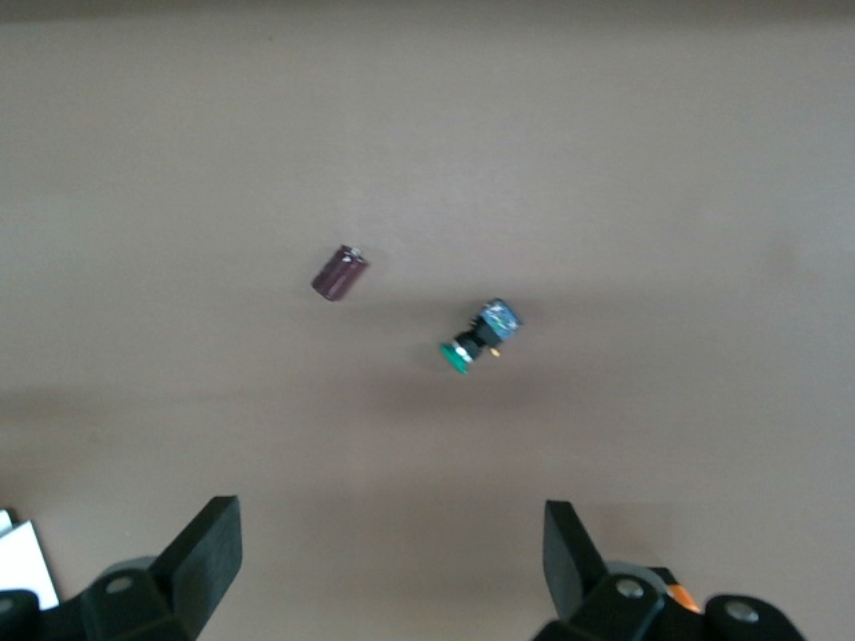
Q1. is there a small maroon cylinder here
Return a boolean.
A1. true

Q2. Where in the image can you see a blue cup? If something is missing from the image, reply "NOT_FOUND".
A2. NOT_FOUND

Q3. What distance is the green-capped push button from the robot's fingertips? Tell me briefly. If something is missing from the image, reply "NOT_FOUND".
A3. About 34.7 cm from the green-capped push button.

